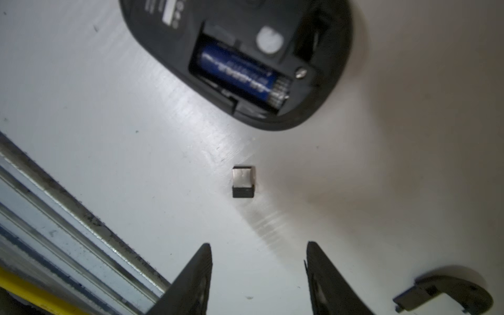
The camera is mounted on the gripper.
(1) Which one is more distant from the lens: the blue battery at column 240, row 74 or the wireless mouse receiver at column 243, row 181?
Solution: The wireless mouse receiver is deeper.
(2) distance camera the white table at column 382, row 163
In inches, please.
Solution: 4.3 in from the camera.
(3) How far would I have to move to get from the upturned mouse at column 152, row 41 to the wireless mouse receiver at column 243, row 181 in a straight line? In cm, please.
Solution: Best guess: 8.1 cm.
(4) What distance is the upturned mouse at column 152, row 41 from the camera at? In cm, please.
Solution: Depth: 7.7 cm.
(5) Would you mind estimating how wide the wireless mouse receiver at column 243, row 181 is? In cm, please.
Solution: It measures about 1.5 cm.
